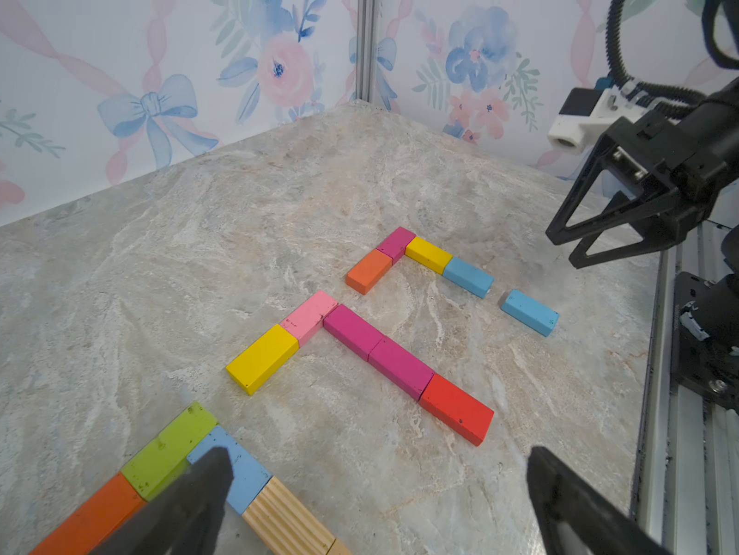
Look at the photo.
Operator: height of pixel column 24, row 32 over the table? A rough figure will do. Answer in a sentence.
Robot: It's 17 cm up.
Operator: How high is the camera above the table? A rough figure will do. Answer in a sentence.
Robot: The camera is at 28 cm.
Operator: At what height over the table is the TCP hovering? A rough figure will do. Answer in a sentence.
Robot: The tips are 18 cm up.
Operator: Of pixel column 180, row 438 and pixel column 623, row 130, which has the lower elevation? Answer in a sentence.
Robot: It's pixel column 180, row 438.
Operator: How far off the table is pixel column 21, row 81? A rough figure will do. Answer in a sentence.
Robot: It's 13 cm up.
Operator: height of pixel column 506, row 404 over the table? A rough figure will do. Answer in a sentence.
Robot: It's 0 cm up.
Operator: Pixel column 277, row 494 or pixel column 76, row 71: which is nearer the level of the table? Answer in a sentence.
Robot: Pixel column 277, row 494 is lower.
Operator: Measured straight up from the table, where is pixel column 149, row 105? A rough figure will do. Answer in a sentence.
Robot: Its height is 7 cm.
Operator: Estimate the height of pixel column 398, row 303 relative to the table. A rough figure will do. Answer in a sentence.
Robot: Its height is 0 cm.
